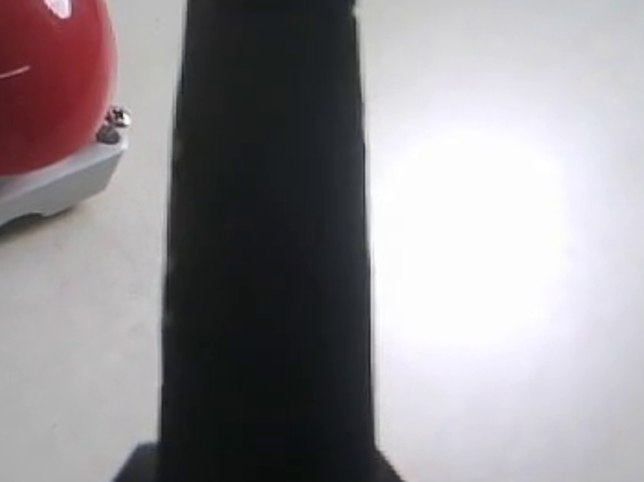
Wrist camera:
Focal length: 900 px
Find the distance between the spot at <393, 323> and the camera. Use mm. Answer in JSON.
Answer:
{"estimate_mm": 324}
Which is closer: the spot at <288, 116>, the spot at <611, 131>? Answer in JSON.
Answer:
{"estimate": "spot at <288, 116>"}
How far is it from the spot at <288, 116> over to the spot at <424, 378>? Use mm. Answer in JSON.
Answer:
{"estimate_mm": 244}
